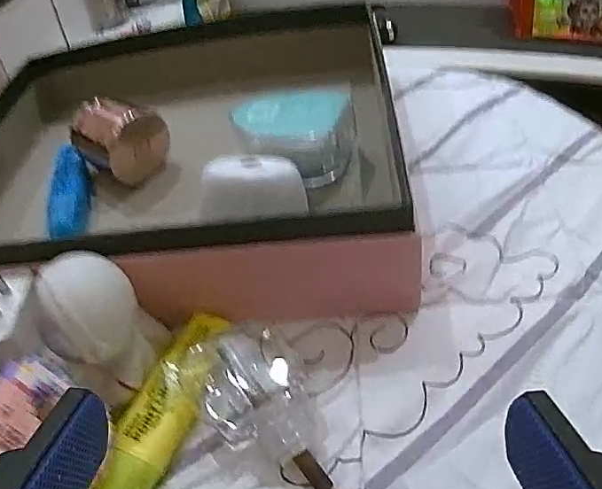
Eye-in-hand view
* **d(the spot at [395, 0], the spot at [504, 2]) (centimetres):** 28.0
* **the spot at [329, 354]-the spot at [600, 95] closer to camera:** spot at [329, 354]
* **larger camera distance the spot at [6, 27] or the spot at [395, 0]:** spot at [395, 0]
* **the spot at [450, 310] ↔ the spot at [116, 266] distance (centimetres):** 14.4
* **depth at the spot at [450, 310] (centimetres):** 23.3
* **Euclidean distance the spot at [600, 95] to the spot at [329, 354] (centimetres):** 103.6
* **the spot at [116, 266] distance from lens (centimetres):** 22.0
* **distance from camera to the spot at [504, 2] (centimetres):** 122.5
